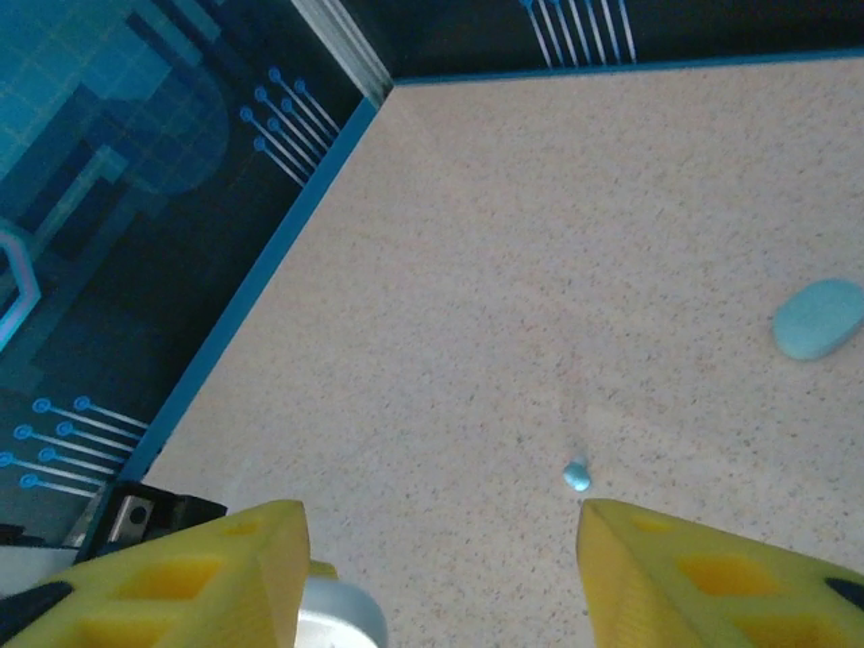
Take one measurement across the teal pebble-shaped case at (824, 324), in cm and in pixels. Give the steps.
True span ~ 4.3 cm
Edge pixels: (800, 291), (839, 344)
Span in the image = sqrt((839 - 800)**2 + (344 - 291)**2) = 66 px
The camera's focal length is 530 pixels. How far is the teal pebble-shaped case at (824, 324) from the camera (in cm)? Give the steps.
Distance = focal length * true span / span in the image = 530 * 4.3 / 66 = 34.5 cm
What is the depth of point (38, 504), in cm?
67.5
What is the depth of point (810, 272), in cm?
39.2
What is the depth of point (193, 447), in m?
0.67
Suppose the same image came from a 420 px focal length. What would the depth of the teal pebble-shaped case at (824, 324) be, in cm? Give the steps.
Distance = focal length * true span / span in the image = 420 * 4.3 / 66 = 27.4 cm
